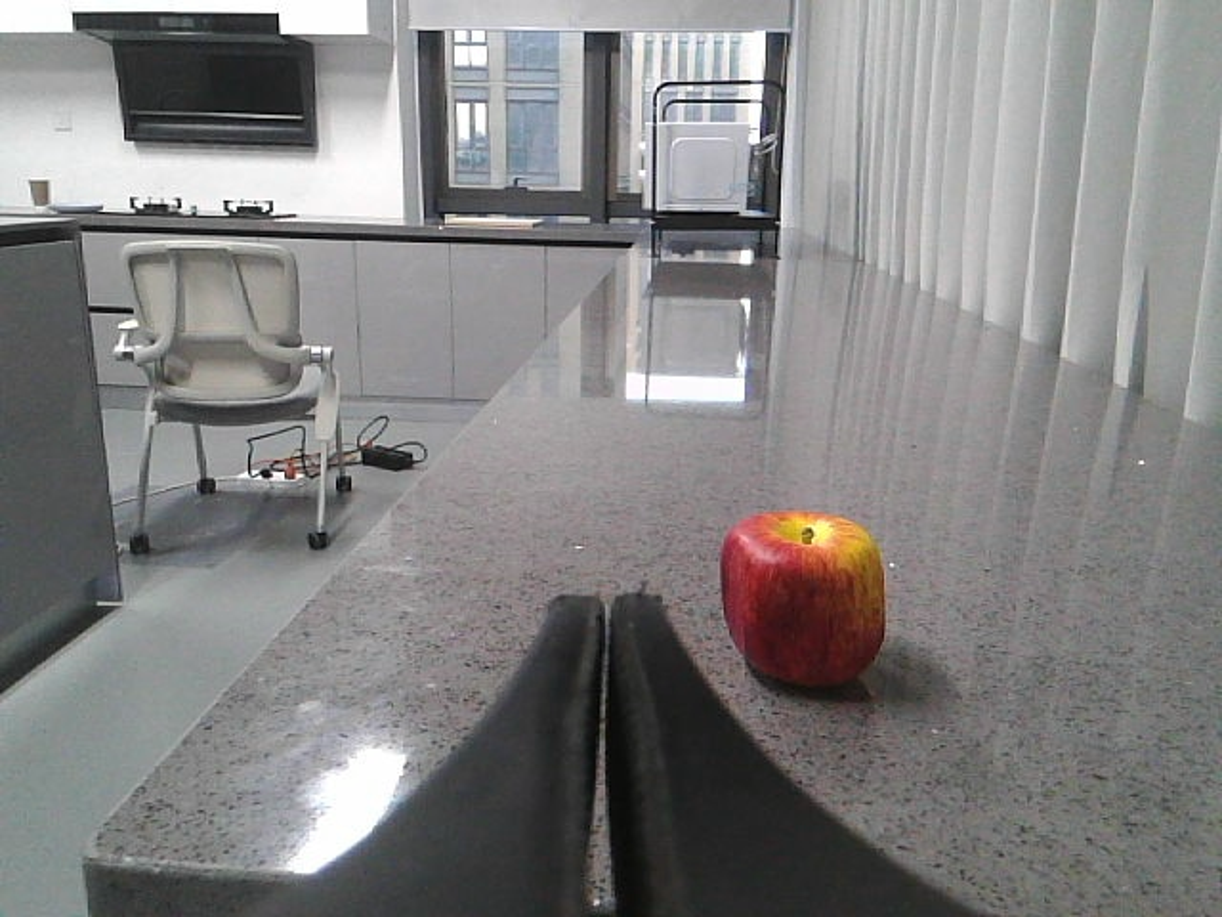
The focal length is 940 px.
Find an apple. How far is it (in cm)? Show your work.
Position in the image: (804, 602)
Endpoints: (801, 512), (801, 684)
Span in pixels = 684 - 512 = 172 px
Real span ~ 7.4 cm
Distance = focal length * real span / span in pixels = 940 * 7.4 / 172 = 40.4 cm
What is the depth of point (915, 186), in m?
2.004
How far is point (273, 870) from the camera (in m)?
0.286
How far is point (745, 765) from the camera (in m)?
0.084
